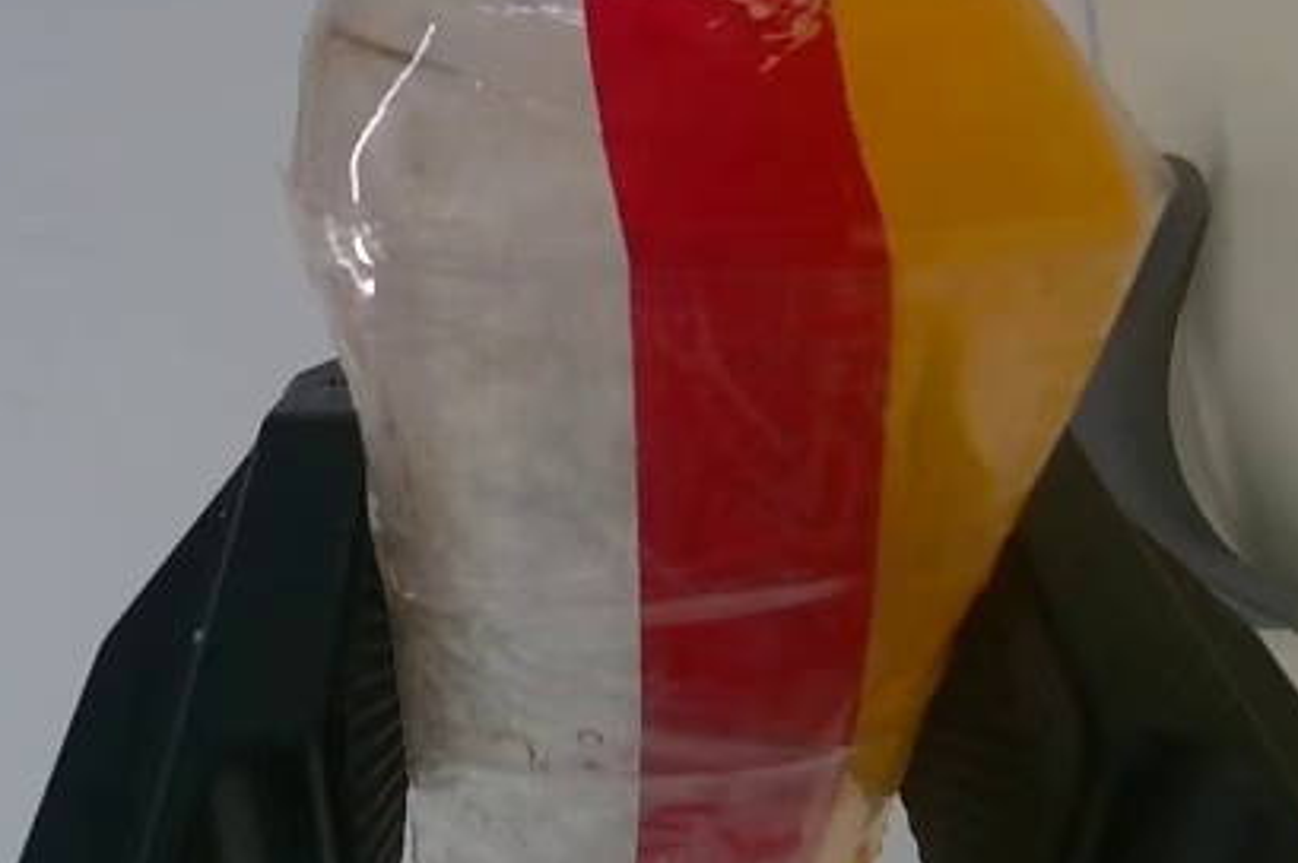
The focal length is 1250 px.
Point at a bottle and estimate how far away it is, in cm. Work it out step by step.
Location: (804, 328)
Opposite edges: (309, 263), (1134, 263)
Apparent size = 1134 - 309 = 825 px
True size ≈ 3.9 cm
Distance = focal length × true size / apparent size = 1250 × 3.9 / 825 = 5.9 cm
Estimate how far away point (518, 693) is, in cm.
6.9
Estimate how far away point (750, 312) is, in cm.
5.5
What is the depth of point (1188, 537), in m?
0.399
